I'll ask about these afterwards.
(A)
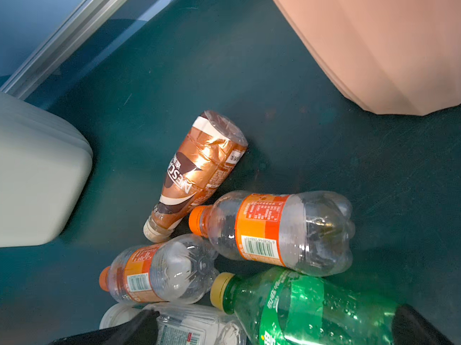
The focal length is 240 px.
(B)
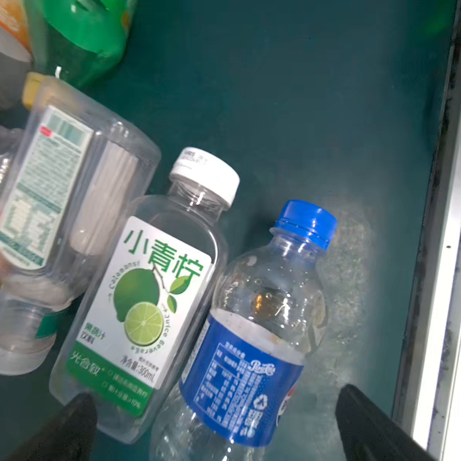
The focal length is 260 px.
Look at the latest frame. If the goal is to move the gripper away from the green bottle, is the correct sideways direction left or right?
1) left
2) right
2

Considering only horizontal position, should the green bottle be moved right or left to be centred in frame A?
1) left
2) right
1

